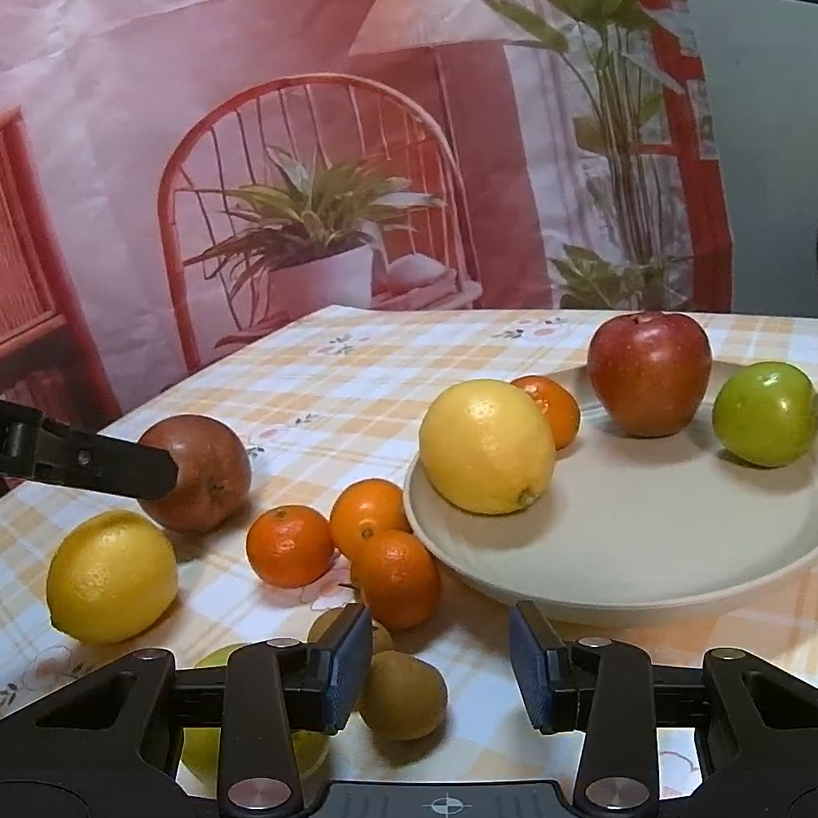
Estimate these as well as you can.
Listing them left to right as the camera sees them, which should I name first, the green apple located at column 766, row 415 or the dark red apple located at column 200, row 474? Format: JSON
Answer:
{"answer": "the dark red apple"}
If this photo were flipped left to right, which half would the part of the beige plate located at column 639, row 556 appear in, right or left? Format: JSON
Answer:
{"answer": "left"}
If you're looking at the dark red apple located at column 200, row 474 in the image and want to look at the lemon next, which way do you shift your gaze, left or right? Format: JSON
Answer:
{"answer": "right"}
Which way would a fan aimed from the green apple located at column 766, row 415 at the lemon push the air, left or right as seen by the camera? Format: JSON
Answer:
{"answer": "left"}
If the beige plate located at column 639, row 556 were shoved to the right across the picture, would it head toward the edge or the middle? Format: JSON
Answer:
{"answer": "the edge"}
